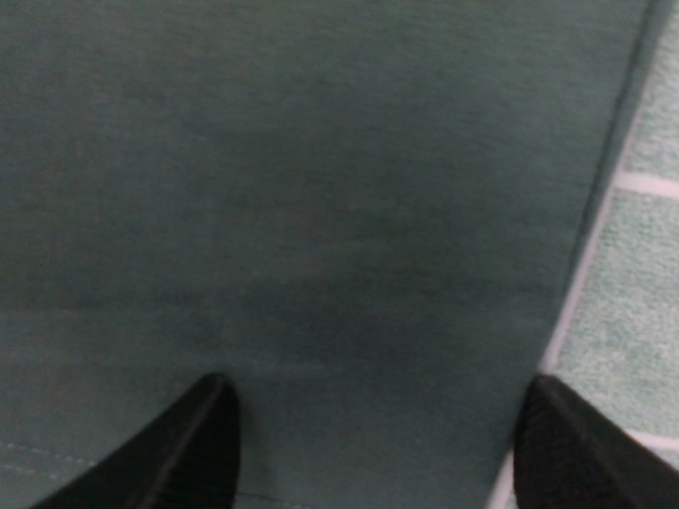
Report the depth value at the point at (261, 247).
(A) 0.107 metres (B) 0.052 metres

A

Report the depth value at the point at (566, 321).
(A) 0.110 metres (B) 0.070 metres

A

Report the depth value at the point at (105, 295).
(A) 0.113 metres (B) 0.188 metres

A

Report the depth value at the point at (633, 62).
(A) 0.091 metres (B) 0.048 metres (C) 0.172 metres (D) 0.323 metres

A

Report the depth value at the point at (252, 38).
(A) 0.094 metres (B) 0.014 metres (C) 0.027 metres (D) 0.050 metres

A

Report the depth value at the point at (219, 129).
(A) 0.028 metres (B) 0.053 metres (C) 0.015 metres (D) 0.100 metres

D

